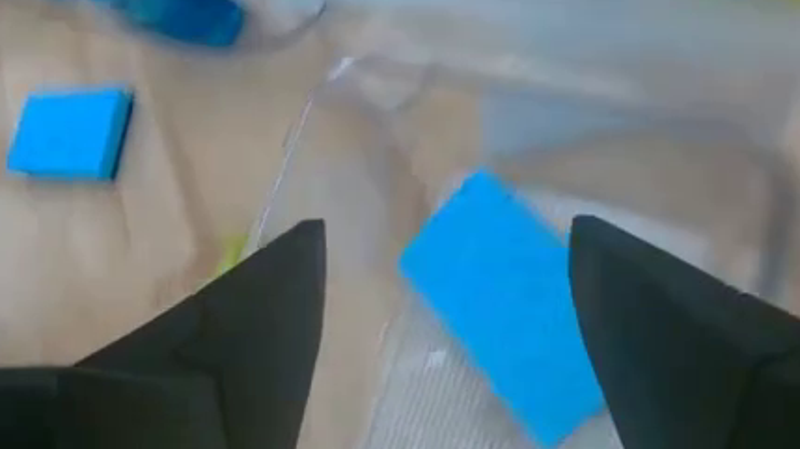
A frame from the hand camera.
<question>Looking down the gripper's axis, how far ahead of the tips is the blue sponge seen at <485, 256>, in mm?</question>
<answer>131</answer>
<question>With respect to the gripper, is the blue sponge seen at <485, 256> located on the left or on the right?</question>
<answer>right</answer>
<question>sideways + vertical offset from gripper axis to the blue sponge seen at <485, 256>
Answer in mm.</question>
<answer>28 right, 83 down</answer>
